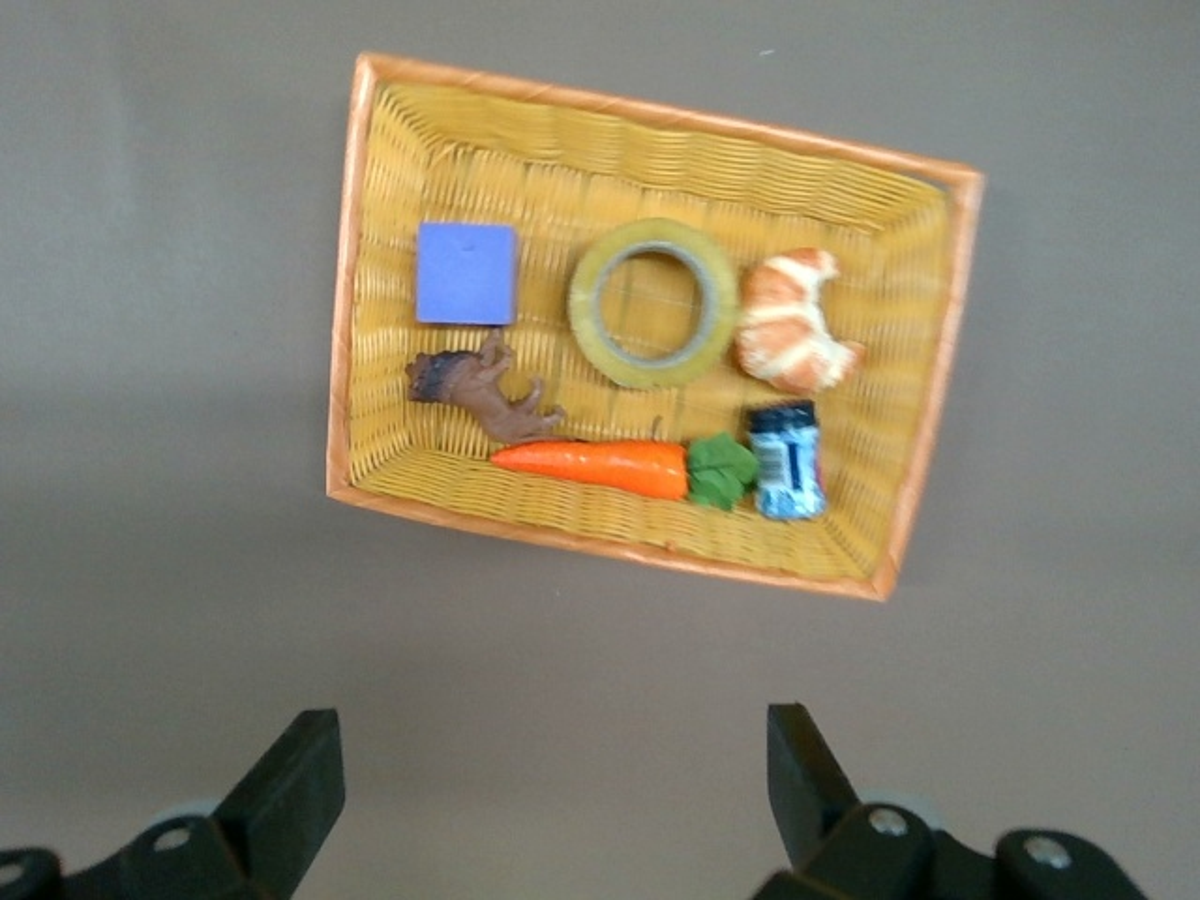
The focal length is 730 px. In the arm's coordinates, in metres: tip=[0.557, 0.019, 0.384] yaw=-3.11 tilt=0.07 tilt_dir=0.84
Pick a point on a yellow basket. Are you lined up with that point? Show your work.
Yellow basket: pixel (447, 145)
Where the gripper would land: (609, 451)
Gap right in the image ≈ -0.108 m
Gap up in the image ≈ 0.214 m
Image right, in the arm's axes = (cos(yaw), sin(yaw)) = (cos(-3.11), sin(-3.11)) = (-1.000, -0.032)
Image up, in the arm's axes = (-sin(yaw), cos(yaw)) = (0.032, -1.000)
Move = gap right × image right + gap up × image up = -0.108 × (-1.000, -0.032) + 0.214 × (0.032, -1.000) = (0.115, -0.211) m
Target = tip + move = (0.557, 0.019) + (0.115, -0.211) = (0.672, -0.192) m
Length of the move = √(0.115² + (-0.211)²) = 0.240 m
Lined up (within 0.02 m)? 0.240 ≥ 0.02, so no
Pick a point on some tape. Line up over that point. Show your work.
Tape: pixel (647, 235)
Where the gripper would land: (609, 451)
Gap right in the image ≈ 0.029 m
Gap up in the image ≈ 0.147 m
Image right, in the arm's axes = (cos(yaw), sin(yaw)) = (cos(-3.11), sin(-3.11)) = (-1.000, -0.032)
Image up, in the arm's axes = (-sin(yaw), cos(yaw)) = (0.032, -1.000)
Move = gap right × image right + gap up × image up = 0.029 × (-1.000, -0.032) + 0.147 × (0.032, -1.000) = (-0.024, -0.148) m
Target = tip + move = (0.557, 0.019) + (-0.024, -0.148) = (0.533, -0.129) m
Length of the move = √((-0.024)² + (-0.148)²) = 0.150 m
Lined up before the move (within 0.02 m)? 0.150 ≥ 0.02, so no
